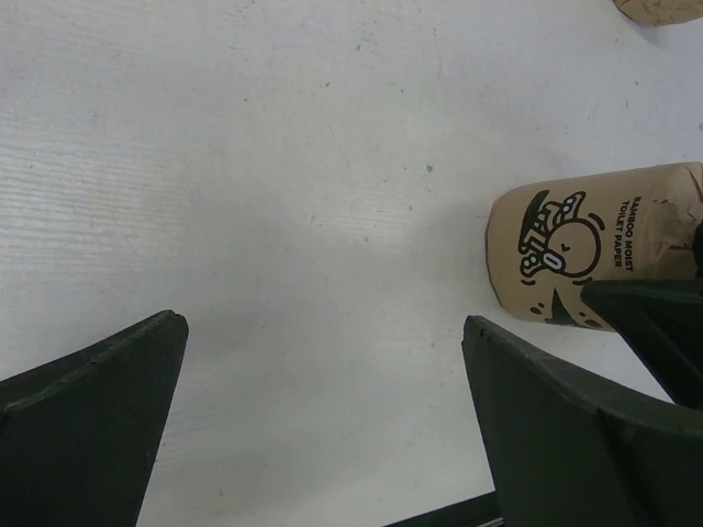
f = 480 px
> Depth-wise, the point at (617, 489) or the point at (395, 130): which comes first?
the point at (617, 489)
> Estimate depth: the point at (681, 90). Round it. Write numbers in words.
fifty centimetres
> Estimate the distance from the camera to the point at (672, 311). Round it. Write numbers in words.
twenty-two centimetres
> What depth does the camera see the point at (454, 29) at? Round it. Write numbers in words.
thirty-three centimetres
